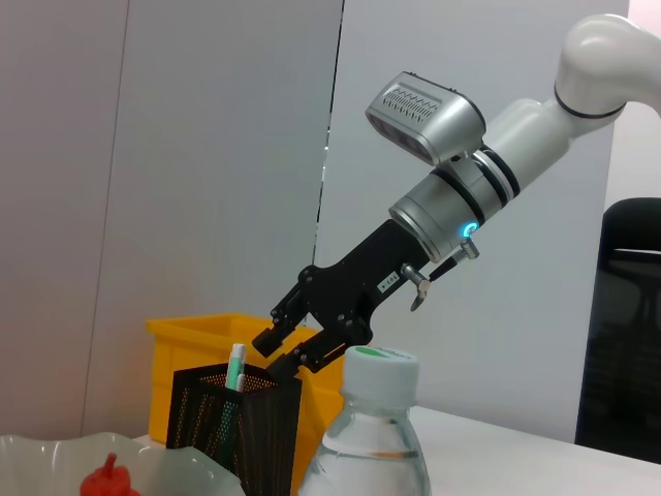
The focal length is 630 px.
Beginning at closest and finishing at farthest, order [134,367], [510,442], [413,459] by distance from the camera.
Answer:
[413,459], [134,367], [510,442]

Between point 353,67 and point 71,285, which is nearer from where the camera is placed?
point 71,285

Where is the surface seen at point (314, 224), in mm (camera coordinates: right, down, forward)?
(-14, -40, 968)

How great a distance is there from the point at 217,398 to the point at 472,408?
0.54 m

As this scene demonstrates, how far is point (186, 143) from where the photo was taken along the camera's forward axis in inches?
27.90

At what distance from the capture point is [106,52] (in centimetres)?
60.5

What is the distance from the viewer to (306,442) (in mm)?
528

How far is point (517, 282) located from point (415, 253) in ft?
1.47

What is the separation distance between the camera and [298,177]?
0.92 m

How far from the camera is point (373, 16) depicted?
3.118 ft

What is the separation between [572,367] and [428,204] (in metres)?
0.49

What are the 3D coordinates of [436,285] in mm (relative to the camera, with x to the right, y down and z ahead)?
(164, 51, 912)

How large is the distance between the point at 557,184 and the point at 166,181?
517mm

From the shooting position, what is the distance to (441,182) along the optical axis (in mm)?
480

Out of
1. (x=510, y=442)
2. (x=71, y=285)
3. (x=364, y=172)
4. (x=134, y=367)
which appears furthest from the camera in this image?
(x=364, y=172)

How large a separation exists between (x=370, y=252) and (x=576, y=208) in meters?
0.48

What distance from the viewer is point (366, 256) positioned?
0.48 meters

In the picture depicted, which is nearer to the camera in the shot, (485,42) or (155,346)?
(155,346)

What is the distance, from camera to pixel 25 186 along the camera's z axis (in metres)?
0.55

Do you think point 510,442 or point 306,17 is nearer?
point 510,442

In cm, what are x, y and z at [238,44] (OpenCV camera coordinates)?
(-10.4, -25.0, 76.8)

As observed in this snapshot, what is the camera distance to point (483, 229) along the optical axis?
89.0 cm

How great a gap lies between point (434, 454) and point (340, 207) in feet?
1.34
